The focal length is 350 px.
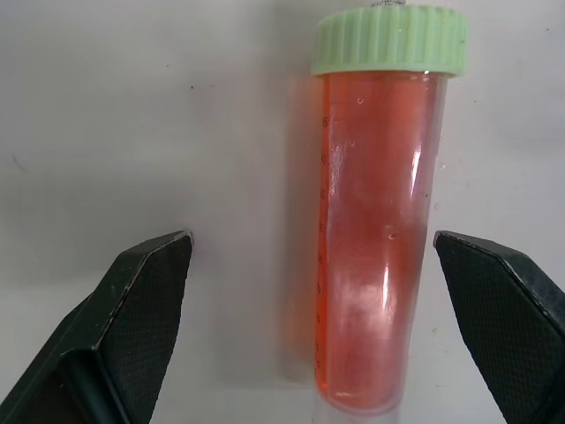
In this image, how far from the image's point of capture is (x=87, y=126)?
9.4 centimetres

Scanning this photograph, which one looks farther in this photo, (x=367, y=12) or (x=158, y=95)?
(x=158, y=95)

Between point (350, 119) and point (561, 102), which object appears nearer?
point (350, 119)

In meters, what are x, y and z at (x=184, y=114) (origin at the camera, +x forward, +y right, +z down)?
(0.095, -0.027, -0.028)

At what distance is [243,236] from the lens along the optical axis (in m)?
0.107

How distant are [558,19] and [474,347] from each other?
0.094 meters

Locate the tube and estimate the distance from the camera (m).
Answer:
(379, 238), 0.089 m

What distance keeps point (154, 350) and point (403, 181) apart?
68 millimetres

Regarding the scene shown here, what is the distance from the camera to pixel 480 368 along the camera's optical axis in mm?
80

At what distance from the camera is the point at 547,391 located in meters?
0.061

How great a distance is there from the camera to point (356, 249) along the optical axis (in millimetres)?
91

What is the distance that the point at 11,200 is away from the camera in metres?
0.098

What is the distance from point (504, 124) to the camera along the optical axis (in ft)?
0.339

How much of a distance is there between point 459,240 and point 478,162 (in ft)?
0.106

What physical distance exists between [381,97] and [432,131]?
0.055ft

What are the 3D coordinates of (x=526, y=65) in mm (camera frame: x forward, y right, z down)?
(99, 71, -43)

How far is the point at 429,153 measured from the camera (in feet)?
0.286
